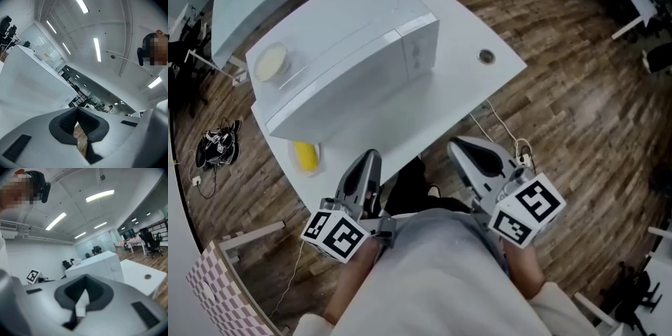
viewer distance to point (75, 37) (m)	3.00
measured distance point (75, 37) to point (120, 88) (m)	4.86
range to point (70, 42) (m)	3.52
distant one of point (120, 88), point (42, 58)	point (120, 88)
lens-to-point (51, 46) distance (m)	3.27
